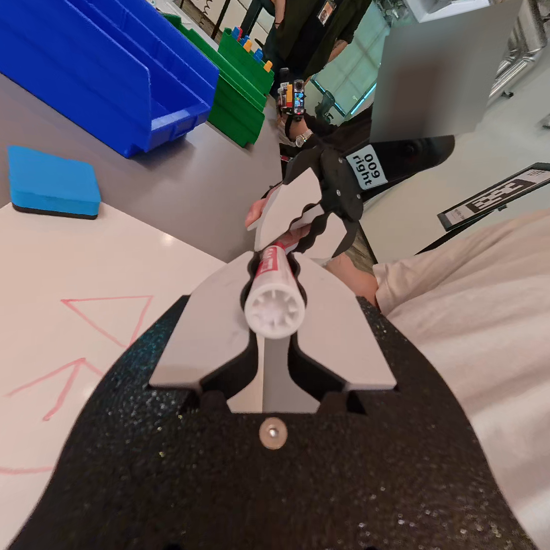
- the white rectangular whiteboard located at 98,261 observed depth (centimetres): 18.6
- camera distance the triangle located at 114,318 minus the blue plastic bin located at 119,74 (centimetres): -4.1
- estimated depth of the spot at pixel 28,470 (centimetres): 11.1
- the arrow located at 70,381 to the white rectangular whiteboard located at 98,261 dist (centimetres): 9.1
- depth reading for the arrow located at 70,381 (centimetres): 13.8
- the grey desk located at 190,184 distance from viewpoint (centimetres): 32.4
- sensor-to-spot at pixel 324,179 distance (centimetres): 20.6
